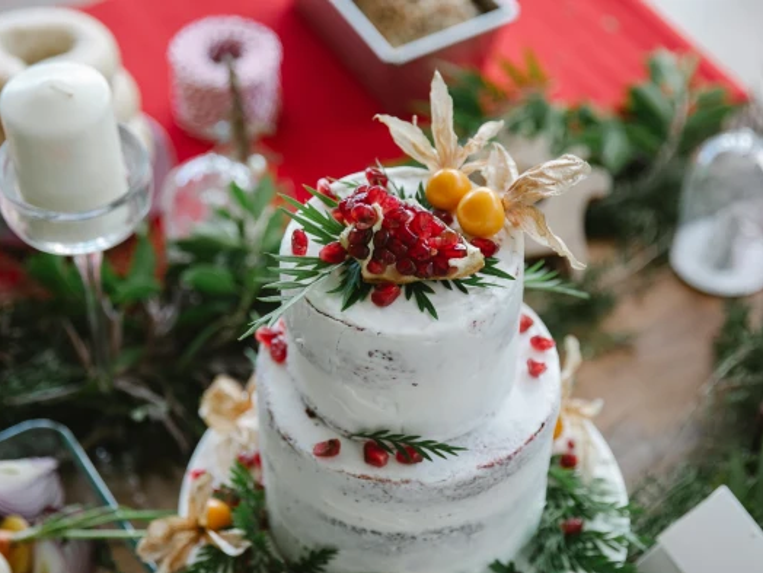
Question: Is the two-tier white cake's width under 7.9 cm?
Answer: no

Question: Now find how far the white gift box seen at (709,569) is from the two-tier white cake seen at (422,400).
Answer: 22.6 cm

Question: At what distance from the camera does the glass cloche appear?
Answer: 133.3 cm

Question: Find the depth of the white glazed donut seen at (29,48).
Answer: 128.0 cm

